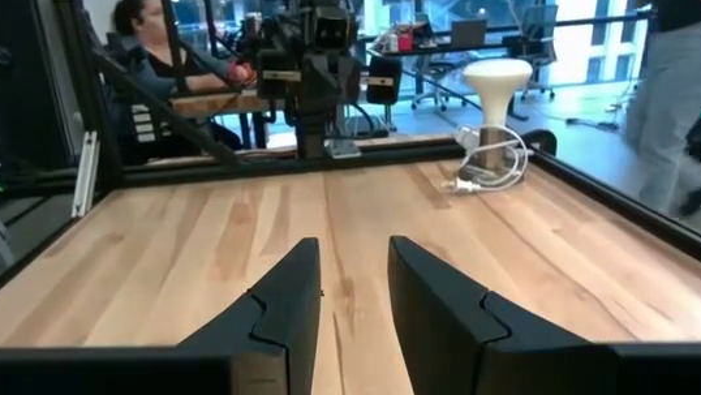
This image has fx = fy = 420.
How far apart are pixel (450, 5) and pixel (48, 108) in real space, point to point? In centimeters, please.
around 380.0 cm
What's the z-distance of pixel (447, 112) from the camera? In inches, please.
around 164.4 in
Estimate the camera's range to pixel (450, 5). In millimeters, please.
around 4334 mm
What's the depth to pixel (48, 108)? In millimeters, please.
around 3179 mm
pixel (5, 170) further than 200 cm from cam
no
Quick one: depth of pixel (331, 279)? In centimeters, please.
around 43.6 cm
